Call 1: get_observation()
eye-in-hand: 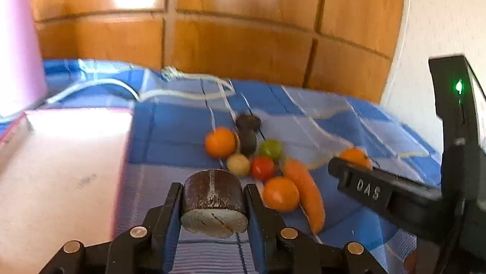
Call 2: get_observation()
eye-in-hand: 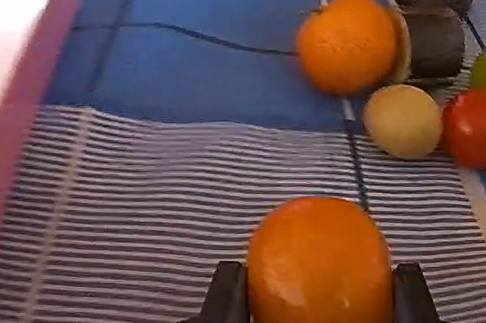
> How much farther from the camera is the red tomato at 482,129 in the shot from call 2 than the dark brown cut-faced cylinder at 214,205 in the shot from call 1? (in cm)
8.9
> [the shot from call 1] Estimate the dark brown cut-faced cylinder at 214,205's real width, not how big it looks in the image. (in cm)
3.0
